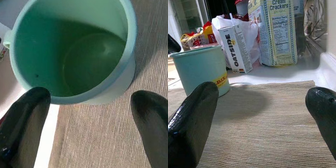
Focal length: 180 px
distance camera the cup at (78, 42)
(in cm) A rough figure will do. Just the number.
18
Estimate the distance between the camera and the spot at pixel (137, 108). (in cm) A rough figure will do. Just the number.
10
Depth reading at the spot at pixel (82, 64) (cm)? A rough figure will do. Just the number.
18
